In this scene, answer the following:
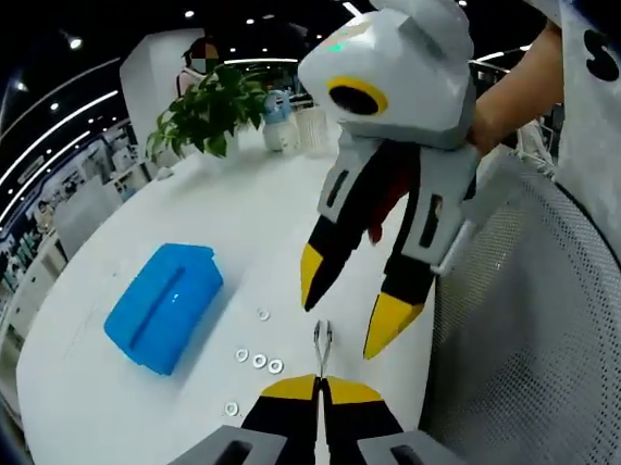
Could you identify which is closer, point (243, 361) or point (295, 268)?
point (243, 361)

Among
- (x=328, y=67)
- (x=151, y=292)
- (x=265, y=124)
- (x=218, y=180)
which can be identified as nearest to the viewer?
(x=328, y=67)

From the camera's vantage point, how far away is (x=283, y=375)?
188mm

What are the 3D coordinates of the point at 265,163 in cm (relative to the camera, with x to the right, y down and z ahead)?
(-13.5, -21.1, 66.7)

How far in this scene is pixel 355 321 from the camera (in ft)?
0.736

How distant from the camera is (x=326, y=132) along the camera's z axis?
1.972 feet

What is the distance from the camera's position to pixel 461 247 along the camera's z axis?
0.089 metres

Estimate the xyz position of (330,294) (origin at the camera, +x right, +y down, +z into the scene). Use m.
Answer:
(0.022, 0.072, 0.257)

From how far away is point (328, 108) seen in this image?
0.097 m

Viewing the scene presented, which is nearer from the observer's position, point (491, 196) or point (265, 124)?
point (491, 196)

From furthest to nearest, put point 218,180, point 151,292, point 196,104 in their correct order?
point 218,180 → point 196,104 → point 151,292

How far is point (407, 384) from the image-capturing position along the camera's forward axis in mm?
160

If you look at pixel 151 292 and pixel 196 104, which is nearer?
pixel 151 292

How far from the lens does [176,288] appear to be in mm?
303

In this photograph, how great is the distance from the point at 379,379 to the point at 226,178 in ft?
2.073

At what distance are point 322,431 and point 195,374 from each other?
0.498 ft

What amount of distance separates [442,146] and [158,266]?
375 millimetres

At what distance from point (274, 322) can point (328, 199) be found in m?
0.158

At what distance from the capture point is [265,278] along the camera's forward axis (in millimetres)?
295

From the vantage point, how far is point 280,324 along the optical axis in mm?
236

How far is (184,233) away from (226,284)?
0.217 metres

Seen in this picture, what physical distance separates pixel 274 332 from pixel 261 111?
0.677 m

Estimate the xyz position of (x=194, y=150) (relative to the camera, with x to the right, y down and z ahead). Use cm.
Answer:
(-35.7, -26.3, 61.4)
